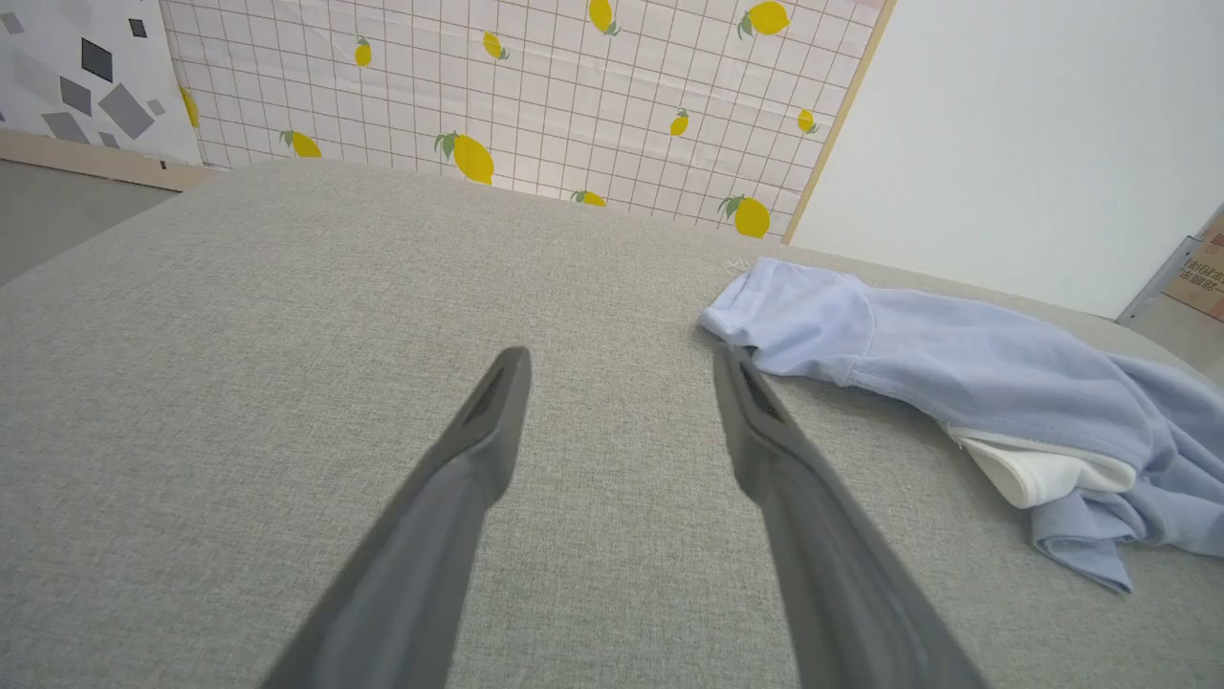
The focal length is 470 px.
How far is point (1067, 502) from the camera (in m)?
0.22
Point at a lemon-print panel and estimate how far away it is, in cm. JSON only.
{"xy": [535, 106], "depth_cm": 87.3}
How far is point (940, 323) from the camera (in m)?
0.29
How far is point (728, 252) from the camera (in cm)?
42.5
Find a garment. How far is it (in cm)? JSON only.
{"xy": [956, 364], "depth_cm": 25.0}
